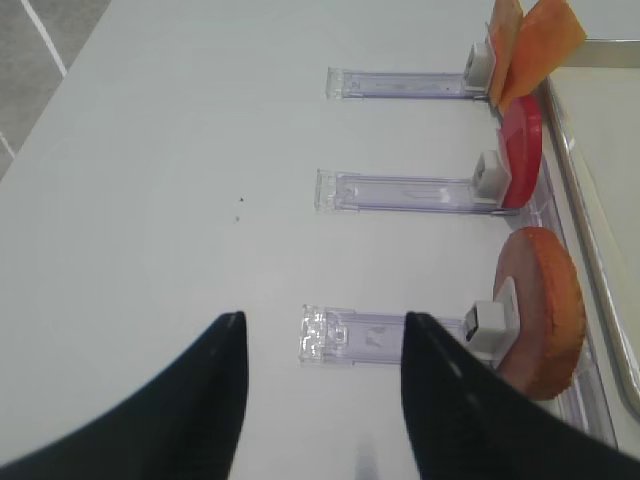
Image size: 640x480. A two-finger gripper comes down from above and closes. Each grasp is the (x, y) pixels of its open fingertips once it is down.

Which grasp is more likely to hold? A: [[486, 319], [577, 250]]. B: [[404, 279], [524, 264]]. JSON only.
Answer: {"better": "A", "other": "finger_hits_object"}

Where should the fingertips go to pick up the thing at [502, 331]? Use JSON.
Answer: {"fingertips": [[473, 281], [614, 327]]}

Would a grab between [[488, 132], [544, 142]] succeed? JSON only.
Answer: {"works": true}

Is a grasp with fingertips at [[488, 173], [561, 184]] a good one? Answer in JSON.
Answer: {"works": true}

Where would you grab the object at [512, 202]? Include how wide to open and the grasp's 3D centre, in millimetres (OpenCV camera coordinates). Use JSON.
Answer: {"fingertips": [[486, 144], [553, 152]], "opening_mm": 47, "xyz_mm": [145, -51, 360]}

